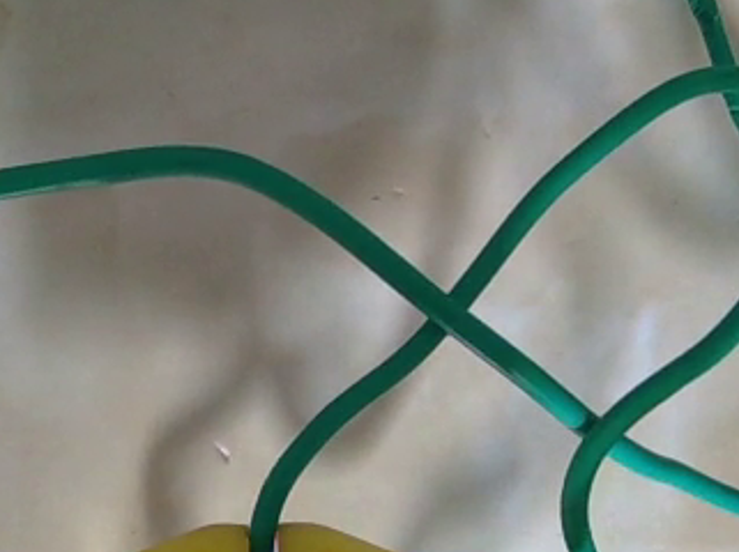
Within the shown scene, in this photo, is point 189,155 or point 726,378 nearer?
point 189,155

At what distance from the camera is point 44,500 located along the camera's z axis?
0.346ft

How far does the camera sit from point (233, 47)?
0.394ft

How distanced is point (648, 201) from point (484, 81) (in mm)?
30

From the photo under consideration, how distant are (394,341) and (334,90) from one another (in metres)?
0.035

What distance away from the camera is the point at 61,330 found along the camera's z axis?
4.27 inches

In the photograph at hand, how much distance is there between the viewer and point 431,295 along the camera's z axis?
0.122 metres

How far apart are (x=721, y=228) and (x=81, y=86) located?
9.4cm

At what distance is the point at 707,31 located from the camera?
144 millimetres

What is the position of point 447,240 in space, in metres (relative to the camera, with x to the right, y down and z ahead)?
(0.010, -0.005, 0.126)

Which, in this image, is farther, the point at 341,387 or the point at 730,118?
the point at 730,118

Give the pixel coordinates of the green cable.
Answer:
(454,309)

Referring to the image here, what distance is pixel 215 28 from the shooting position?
0.392ft

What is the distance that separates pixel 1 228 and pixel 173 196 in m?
0.022

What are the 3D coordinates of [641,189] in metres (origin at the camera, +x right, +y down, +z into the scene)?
(0.039, -0.013, 0.137)

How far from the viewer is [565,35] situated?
0.136 meters

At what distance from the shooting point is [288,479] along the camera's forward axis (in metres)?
0.106

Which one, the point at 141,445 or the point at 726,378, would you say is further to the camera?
the point at 726,378
